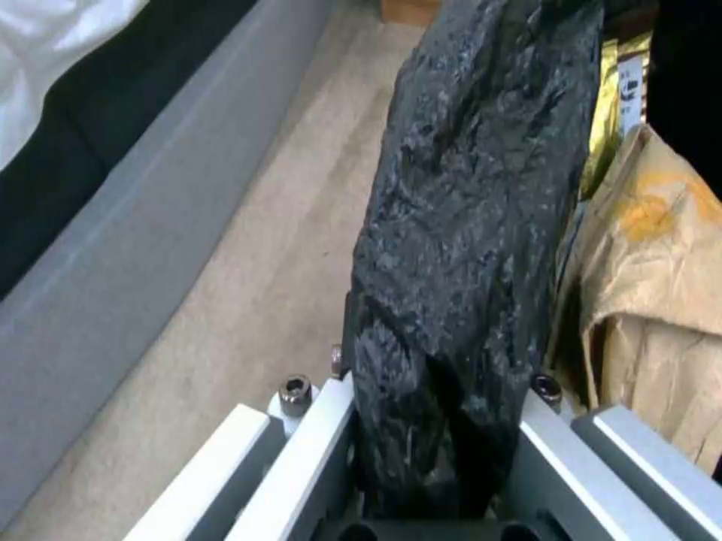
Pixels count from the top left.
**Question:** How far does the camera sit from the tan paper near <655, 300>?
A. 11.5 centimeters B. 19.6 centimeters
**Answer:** A. 11.5 centimeters

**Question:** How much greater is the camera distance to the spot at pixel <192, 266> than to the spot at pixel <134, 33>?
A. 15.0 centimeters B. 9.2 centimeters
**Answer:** A. 15.0 centimeters

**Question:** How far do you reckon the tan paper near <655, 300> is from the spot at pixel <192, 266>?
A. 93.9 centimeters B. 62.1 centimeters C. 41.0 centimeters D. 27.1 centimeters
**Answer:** B. 62.1 centimeters

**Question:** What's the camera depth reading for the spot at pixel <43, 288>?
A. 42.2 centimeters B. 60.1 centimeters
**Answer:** A. 42.2 centimeters

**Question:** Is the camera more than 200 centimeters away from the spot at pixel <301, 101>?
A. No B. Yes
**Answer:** A. No

